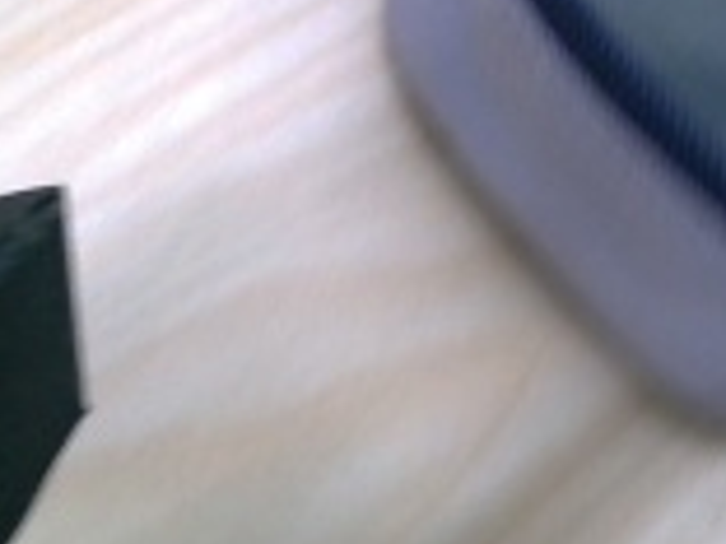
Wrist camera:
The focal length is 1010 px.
depth at pixel 602,430 (mm) ... 141
farther item, pixel 653,230 vs pixel 318,267 ... pixel 318,267
distance camera to pixel 165,388 (mm) ... 138
distance camera to pixel 523,169 (mm) ... 135
Distance (pixel 602,430, pixel 165,388) (mm) ... 60
3D dist pixel 318,267 to pixel 663,58 (mm) ... 61
